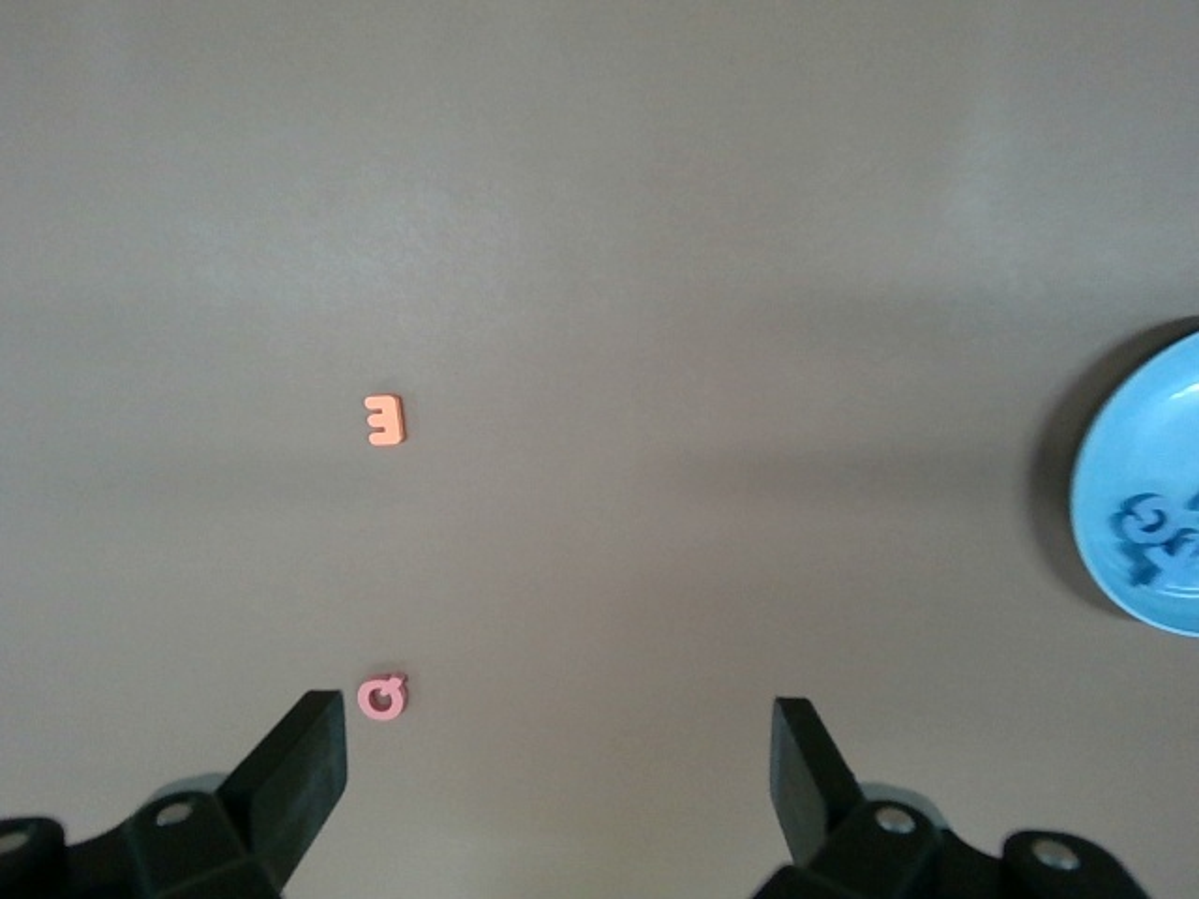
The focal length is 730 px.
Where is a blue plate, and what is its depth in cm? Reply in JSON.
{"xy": [1134, 491], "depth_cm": 44.9}
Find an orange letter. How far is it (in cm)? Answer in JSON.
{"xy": [388, 412], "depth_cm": 46.2}
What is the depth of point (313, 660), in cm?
51.4
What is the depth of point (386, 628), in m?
0.505
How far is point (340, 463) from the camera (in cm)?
47.9
